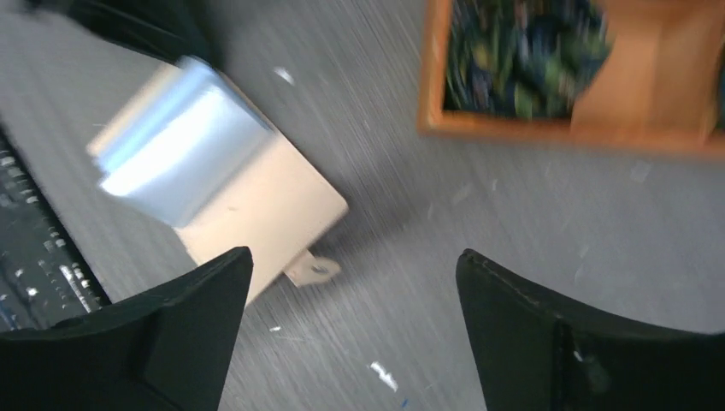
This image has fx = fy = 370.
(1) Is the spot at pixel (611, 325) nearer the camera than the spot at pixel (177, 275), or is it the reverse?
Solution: The spot at pixel (611, 325).
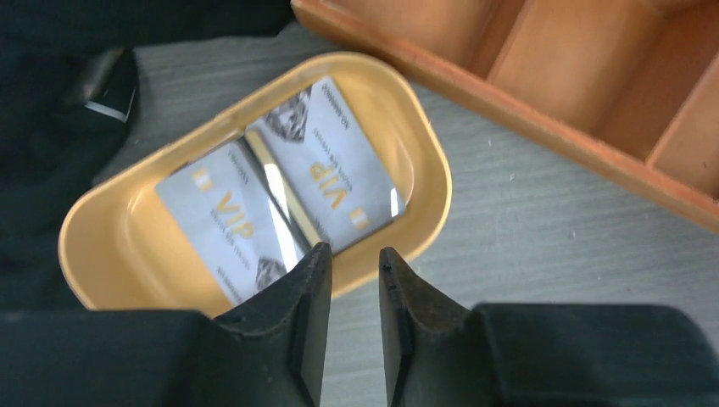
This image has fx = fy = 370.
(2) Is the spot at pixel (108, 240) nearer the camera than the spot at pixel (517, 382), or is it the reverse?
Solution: The spot at pixel (517, 382).
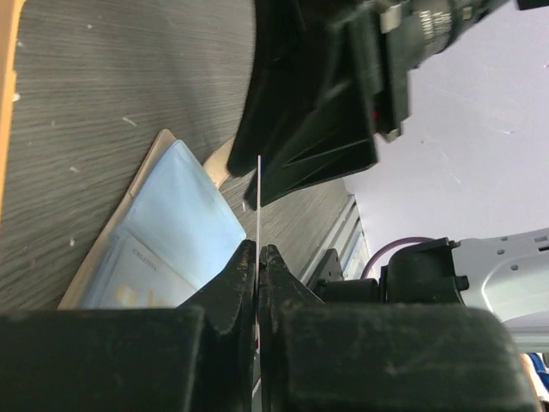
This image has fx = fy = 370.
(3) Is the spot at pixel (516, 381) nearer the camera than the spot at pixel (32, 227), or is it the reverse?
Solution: The spot at pixel (516, 381).
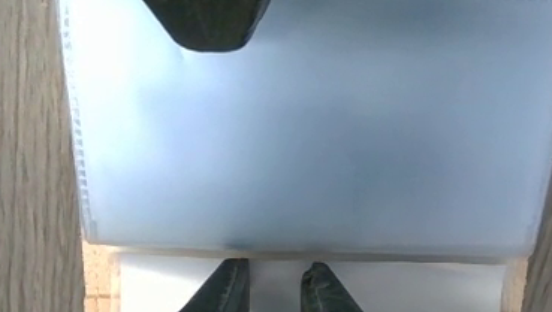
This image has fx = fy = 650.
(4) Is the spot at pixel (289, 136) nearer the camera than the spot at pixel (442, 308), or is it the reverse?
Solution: The spot at pixel (289, 136).
